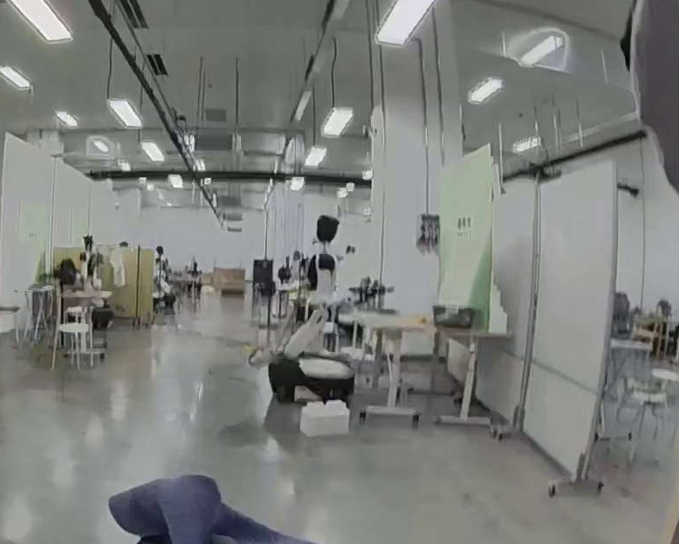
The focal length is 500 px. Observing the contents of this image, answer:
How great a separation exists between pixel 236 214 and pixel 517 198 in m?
4.379

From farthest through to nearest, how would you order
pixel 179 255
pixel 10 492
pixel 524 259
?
1. pixel 179 255
2. pixel 524 259
3. pixel 10 492

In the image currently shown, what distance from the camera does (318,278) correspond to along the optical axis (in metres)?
3.960

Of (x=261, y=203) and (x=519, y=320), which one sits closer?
(x=519, y=320)

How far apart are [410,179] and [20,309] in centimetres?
525.3

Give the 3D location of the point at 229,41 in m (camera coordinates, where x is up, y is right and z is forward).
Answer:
(3.598, -1.484, 7.074)

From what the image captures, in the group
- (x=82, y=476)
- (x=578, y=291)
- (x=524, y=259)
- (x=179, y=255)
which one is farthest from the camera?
(x=179, y=255)

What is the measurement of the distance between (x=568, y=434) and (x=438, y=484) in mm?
877

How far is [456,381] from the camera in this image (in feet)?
15.623

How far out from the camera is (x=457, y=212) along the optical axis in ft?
14.282

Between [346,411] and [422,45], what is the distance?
493.3 cm

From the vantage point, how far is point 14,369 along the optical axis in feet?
13.346

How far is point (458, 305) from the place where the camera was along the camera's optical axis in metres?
3.976

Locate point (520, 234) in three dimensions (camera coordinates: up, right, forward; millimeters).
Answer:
(297, 1386, 3679)

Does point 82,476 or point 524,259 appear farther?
point 524,259

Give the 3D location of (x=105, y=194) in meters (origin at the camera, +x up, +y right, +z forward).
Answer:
(1.188, -3.292, 6.498)

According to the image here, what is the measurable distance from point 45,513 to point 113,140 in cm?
632.1

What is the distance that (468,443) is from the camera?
3.311 meters

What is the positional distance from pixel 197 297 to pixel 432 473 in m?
4.780

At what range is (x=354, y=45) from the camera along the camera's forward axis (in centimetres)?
666.0

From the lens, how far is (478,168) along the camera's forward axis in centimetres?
408.7

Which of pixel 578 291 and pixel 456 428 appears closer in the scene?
pixel 578 291

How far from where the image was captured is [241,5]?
6352mm
